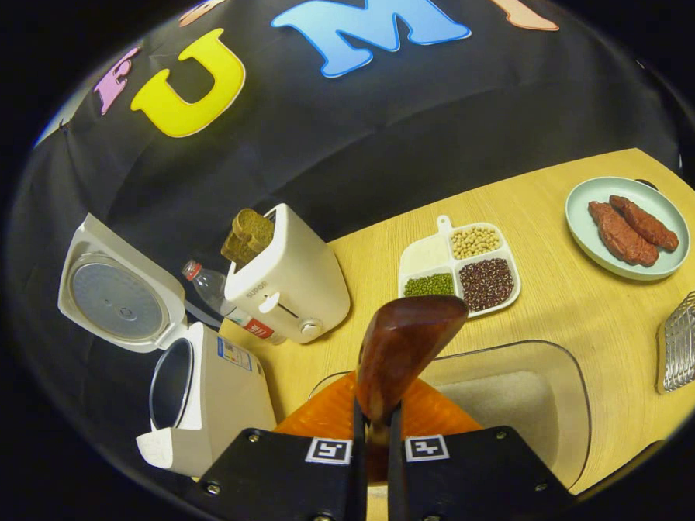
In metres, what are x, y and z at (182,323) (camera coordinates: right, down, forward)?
(-0.261, 0.107, 0.316)

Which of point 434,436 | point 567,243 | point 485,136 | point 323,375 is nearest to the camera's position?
point 434,436

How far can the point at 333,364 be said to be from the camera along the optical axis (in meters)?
0.337

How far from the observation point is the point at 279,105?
1.360 feet

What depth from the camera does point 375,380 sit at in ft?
0.264

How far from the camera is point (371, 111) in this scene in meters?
0.417

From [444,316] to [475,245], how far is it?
30.0cm

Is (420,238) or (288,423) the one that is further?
(420,238)

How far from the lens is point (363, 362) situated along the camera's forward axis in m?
0.082

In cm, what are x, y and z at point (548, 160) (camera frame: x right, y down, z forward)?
(46.1, -27.8, 39.5)

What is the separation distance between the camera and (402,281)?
0.359 meters

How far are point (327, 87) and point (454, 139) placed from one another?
29.0cm

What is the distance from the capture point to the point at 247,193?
0.557 meters

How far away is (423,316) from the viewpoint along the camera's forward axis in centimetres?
6.8

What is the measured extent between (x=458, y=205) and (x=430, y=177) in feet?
0.397

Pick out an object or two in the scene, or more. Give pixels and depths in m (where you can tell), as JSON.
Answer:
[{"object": "pale green plate", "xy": [590, 233]}, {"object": "wooden table", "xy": [575, 309], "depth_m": 0.181}, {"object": "four-part dish", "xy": [458, 267], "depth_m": 0.314}, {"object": "wooden spoon", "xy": [400, 348], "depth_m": 0.070}, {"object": "rice cooker", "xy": [202, 387], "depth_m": 0.211}, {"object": "white toaster", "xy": [292, 282], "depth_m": 0.309}]

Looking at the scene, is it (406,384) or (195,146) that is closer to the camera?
(406,384)

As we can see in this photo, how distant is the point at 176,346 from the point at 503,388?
16.47 inches
